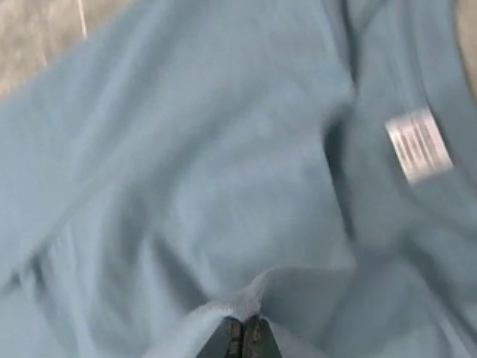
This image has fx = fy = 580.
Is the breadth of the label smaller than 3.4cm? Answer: Yes
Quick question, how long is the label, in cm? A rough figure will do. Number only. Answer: 3
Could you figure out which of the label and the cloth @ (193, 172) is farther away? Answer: cloth
